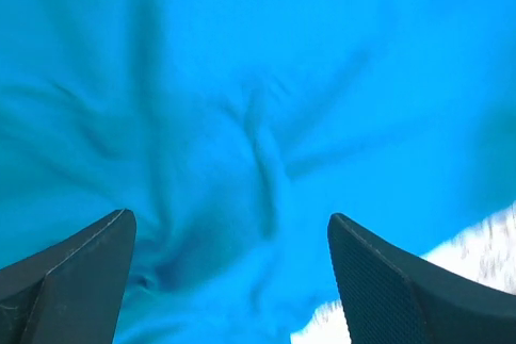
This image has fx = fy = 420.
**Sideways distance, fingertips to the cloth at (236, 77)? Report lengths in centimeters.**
0.3 cm right

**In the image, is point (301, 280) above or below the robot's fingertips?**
below

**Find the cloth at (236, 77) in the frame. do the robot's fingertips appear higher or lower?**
lower

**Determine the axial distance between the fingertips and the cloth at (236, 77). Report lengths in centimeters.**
around 8.4 cm

